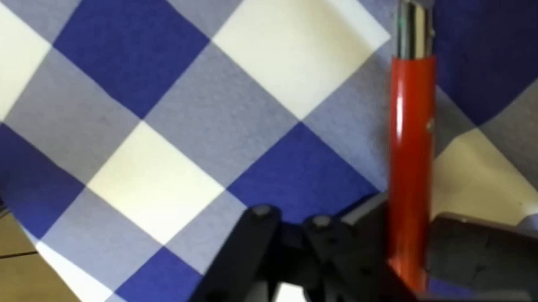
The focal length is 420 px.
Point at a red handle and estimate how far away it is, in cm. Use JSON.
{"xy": [412, 72], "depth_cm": 12.2}
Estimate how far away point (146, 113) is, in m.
0.162
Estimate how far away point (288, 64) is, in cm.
14.6
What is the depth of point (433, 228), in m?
0.124
